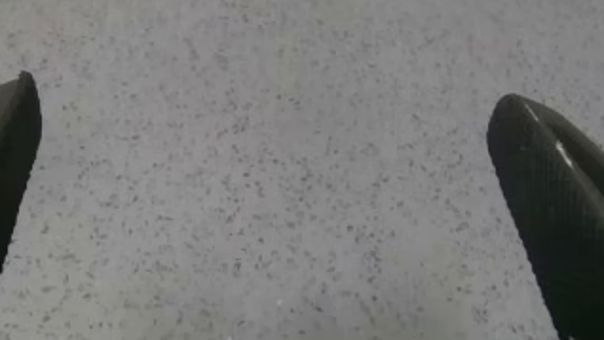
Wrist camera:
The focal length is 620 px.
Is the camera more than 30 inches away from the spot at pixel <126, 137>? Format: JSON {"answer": false}
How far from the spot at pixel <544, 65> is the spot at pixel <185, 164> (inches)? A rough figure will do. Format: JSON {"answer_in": 9}
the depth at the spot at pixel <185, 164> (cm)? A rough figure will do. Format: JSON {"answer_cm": 33}
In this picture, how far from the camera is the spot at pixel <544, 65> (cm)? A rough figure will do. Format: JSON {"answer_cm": 41}
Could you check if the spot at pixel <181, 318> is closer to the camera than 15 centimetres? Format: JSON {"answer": false}
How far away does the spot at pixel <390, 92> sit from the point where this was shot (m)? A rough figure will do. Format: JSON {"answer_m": 0.38}
